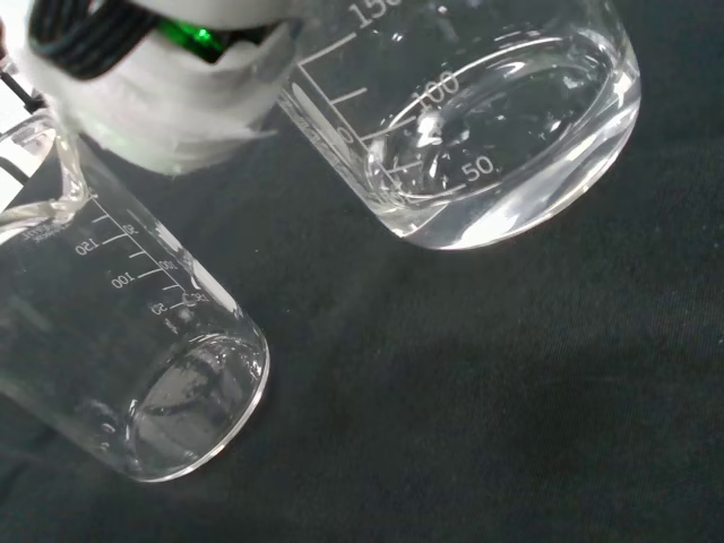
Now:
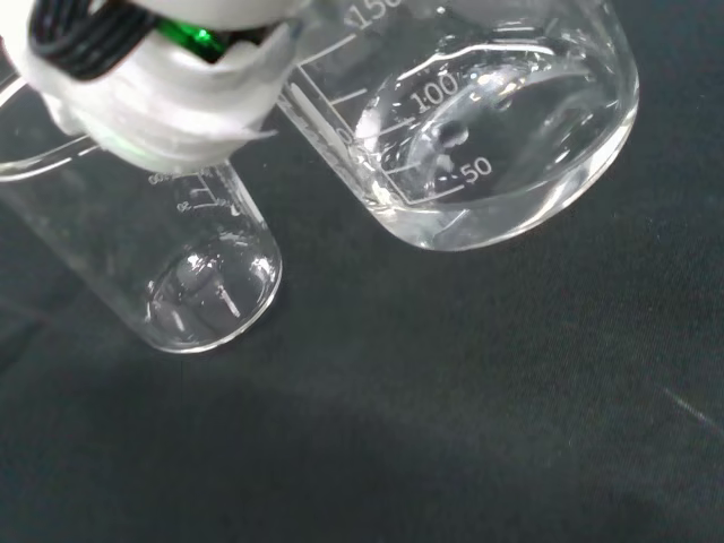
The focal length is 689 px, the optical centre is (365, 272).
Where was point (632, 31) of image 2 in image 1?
[642, 27]
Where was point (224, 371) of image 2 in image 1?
[205, 496]
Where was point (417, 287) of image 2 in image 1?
[421, 360]
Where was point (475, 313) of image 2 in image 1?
[492, 382]
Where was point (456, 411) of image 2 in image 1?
[477, 516]
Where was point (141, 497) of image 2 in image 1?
out of view
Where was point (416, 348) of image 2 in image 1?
[424, 438]
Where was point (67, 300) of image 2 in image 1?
[52, 432]
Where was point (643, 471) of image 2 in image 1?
out of view
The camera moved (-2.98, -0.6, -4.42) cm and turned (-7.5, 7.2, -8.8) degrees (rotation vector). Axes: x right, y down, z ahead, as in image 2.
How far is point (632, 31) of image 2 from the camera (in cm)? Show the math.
Match in image 1: (642, 27)
Lens distortion: small
Without the rotation = (642, 27) rotated by (7.5, -7.2, 8.8) degrees = (598, -26)
Parallax in y = -26 - 31 = -57 px
Pixels from centre = -26 - 272 = -298 px
Depth = (focal length × move down - pixels from centre × move ahead) / parallax = (689 × (-0.6) - (-298) × (-4.42)) / (-57) = (-413.4 - 1317.16) / (-57) = -1730.56 / (-57) = 30.4 cm
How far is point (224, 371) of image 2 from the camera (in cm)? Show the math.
Match in image 1: (205, 496)
Lens distortion: small
Without the rotation = (205, 496) rotated by (7.5, -7.2, 8.8) degrees = (91, 373)
Parallax in x = 91 - 224 = -133 px
Pixels from centre = 91 - 365 = -274 px
Depth = (focal length × move right - pixels from centre × move ahead) / parallax = (689 × (-2.98) - (-274) × (-4.42)) / (-133) = (-2053.22 - 1211.08) / (-133) = -3264.3 / (-133) = 24.5 cm
